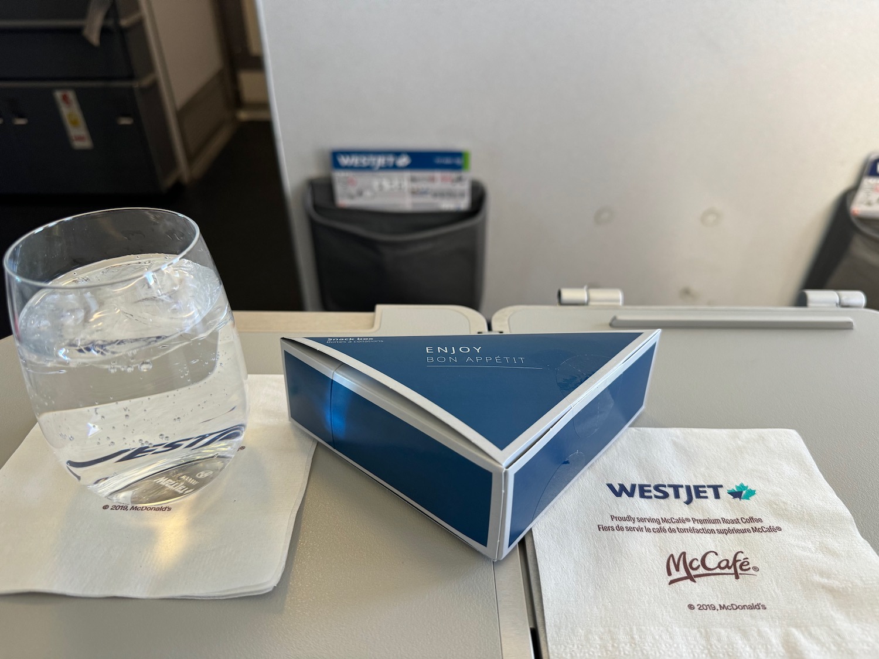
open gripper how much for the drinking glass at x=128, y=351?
3.2 in
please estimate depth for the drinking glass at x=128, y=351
11.4 in
